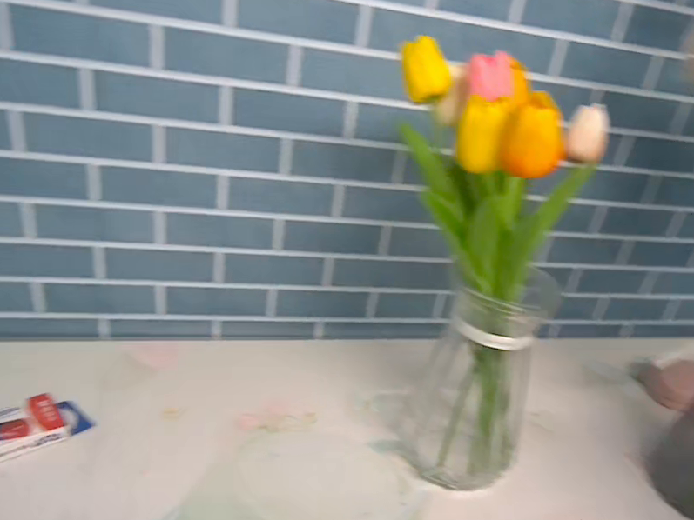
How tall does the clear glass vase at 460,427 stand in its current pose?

Roughly 6.4 inches.

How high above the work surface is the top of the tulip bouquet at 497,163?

Roughly 12.3 inches.

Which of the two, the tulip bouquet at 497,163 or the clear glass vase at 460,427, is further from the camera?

The clear glass vase.

